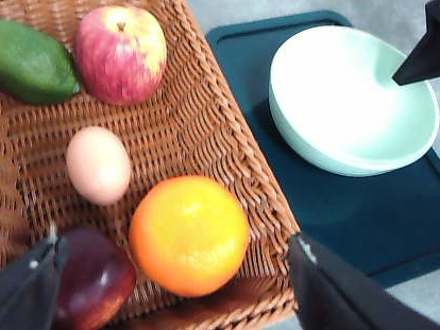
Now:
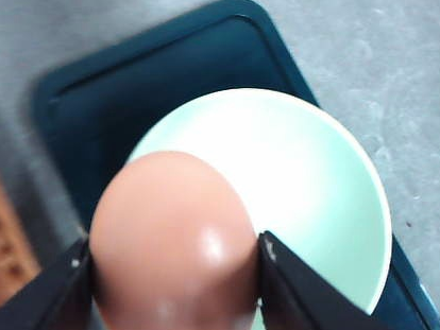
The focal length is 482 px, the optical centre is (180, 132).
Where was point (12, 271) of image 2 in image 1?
[217, 82]
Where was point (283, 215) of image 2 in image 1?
[362, 123]
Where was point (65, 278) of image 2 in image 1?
on the gripper
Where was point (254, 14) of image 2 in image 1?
[341, 20]
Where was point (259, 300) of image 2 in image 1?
on the gripper
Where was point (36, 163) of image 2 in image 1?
hidden
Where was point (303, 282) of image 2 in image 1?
on the gripper
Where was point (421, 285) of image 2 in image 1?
out of view
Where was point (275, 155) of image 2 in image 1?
[358, 85]
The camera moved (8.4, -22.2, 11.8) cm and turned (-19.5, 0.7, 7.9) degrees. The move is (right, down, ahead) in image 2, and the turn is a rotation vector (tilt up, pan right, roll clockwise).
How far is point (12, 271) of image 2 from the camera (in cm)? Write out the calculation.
In image 1: (217, 82)
Lens distortion: small
With the camera's turn undone = (217, 82) rotated by (19.5, -0.7, -7.9) degrees = (194, -101)
Shift in y = -101 - 271 = -372 px
Pixels from centre = -101 - 132 = -233 px
Depth = (focal length × move down - pixels from centre × move ahead) / shift = (482 × (-22.2) - (-233) × 11.8) / (-372) = (-10700.4 - (-2749.4)) / (-372) = -7951 / (-372) = 21.4 cm
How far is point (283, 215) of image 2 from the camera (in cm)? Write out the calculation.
In image 1: (362, 123)
Lens distortion: small
With the camera's turn undone = (362, 123) rotated by (19.5, -0.7, -7.9) degrees = (354, -75)
Shift in y = -75 - 215 = -290 px
Pixels from centre = -75 - 132 = -207 px
Depth = (focal length × move down - pixels from centre × move ahead) / shift = (482 × (-22.2) - (-207) × 11.8) / (-290) = (-10700.4 - (-2442.6)) / (-290) = -8257.8 / (-290) = 28.5 cm
